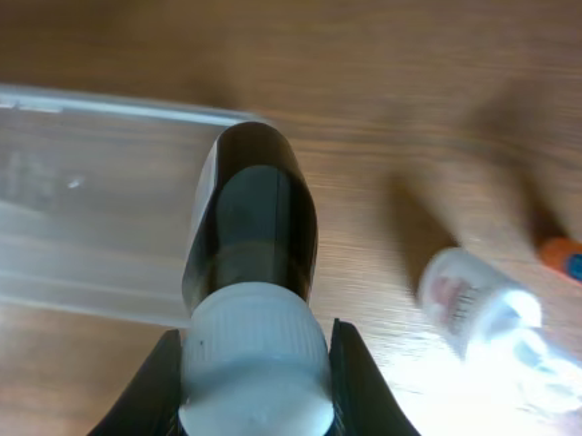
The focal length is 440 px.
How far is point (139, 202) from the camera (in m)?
0.36
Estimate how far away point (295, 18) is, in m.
0.33
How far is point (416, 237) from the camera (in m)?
0.34
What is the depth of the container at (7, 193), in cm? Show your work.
Actual size ≈ 18.5 cm
Opposite edges: (5, 297), (30, 89)
Size in pixels = √((30 − 5)² + (297 − 89)²) = 209 px
Distance = focal length × actual size ÷ size in pixels = 440 × 18.5 ÷ 209 = 38.9 cm
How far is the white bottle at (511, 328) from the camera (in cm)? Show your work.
Actual size ≈ 5.5 cm
Opposite edges: (468, 366), (540, 304)
Size in pixels = √((540 − 468)² + (366 − 304)²) = 95 px
Distance = focal length × actual size ÷ size in pixels = 440 × 5.5 ÷ 95 = 25.5 cm
